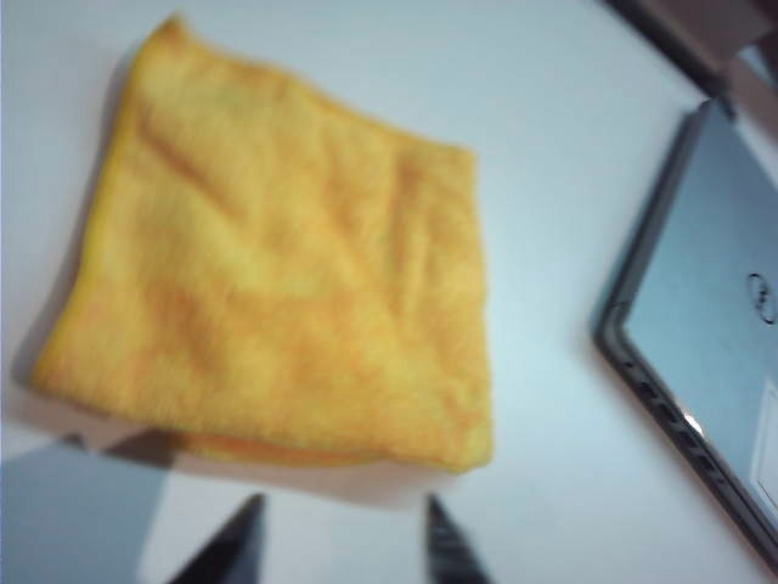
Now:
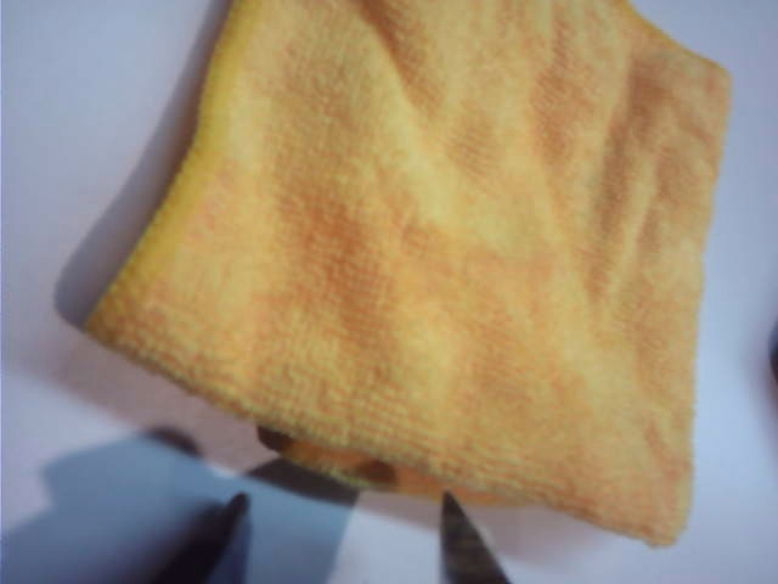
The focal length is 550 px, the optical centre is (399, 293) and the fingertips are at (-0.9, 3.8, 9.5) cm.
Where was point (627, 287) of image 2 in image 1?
[420, 305]
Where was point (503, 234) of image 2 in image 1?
[308, 286]
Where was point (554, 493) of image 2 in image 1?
[359, 442]
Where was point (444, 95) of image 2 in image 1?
[248, 211]
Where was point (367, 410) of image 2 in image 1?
[211, 406]
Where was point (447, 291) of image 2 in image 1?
[264, 328]
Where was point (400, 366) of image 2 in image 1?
[232, 378]
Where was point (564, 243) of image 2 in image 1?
[366, 285]
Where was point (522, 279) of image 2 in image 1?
[326, 312]
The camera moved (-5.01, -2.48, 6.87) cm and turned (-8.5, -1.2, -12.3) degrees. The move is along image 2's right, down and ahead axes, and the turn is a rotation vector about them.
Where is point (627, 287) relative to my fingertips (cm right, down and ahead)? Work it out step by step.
Match in image 1: (420, 305)
Lens distortion: small
With the camera's turn undone = (420, 305) rotated by (8.5, 1.2, 12.3) degrees = (437, 229)
Shift in x = 437 − 627 = -190 px
Pixels from centre = 437 − 399 = 38 px
Depth = (focal length × move right − pixels from centre × move ahead) / shift = (550 × (-5.01) − 38 × 6.87) / (-190) = (-2755.5 − 261.06) / (-190) = -3016.56 / (-190) = 15.9 cm
Right of the camera = (x − centre x) × depth / focal length = (627 − 399) × 15.9 / 550 = 6.6 cm
Down from the camera = (y − centre y) × depth / focal length = (287 − 293) × 15.9 / 550 = -0.2 cm
Offset = (right, down, depth) − fingertips = (6.6, -0.2, 15.9) − (-0.9, 3.8, 9.5) = (7.5, -4.0, 6.4) cm
Between the fingers? no
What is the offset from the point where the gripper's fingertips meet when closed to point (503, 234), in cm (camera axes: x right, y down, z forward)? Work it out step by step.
Match in image 1: (308, 286)
Lens distortion: small
With the camera's turn undone = (308, 286) rotated by (8.5, 1.2, 12.3) degrees = (331, 186)
Shift in x = 331 − 503 = -172 px
Pixels from centre = 331 − 399 = -68 px
Depth = (focal length × move right − pixels from centre × move ahead) / shift = (550 × (-5.01) − (-68) × 6.87) / (-172) = (-2755.5 − (-467.16)) / (-172) = -2288.34 / (-172) = 13.3 cm
Right of the camera = (x − centre x) × depth / focal length = (503 − 399) × 13.3 / 550 = 2.5 cm
Down from the camera = (y − centre y) × depth / focal length = (234 − 293) × 13.3 / 550 = -1.4 cm
Offset = (right, down, depth) − fingertips = (2.5, -1.4, 13.3) − (-0.9, 3.8, 9.5) = (3.4, -5.2, 3.8) cm
Between the fingers? no
